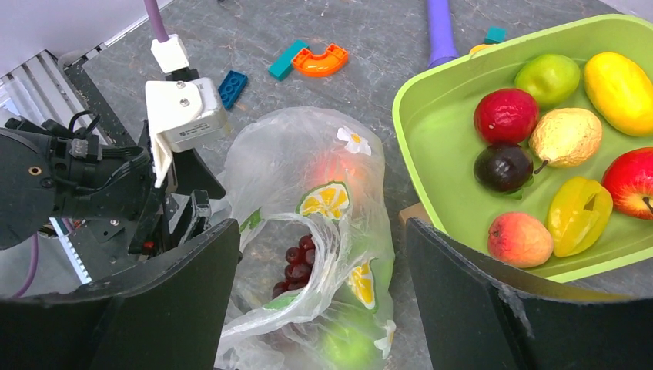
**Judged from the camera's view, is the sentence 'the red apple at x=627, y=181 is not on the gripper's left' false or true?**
True

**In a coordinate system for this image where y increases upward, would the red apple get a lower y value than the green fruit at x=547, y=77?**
Yes

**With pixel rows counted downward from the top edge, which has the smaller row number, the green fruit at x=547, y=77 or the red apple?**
The green fruit

